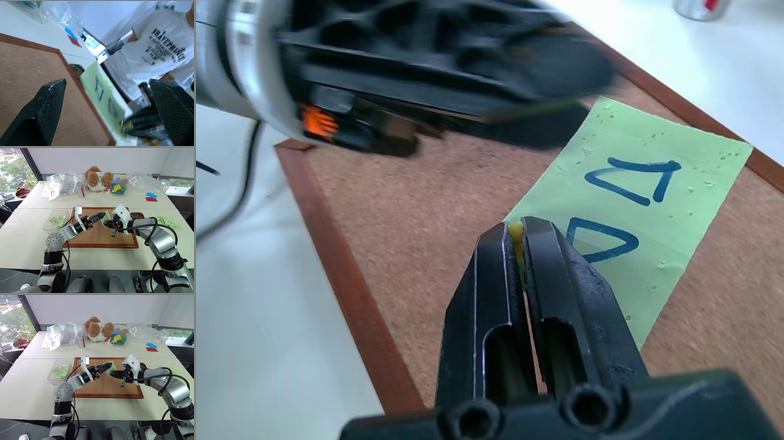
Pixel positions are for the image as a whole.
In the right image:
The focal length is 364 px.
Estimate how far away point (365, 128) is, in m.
0.108
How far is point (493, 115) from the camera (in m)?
0.095
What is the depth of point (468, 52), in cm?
9.0
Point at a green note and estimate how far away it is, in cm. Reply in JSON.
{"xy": [646, 192], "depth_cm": 11.4}
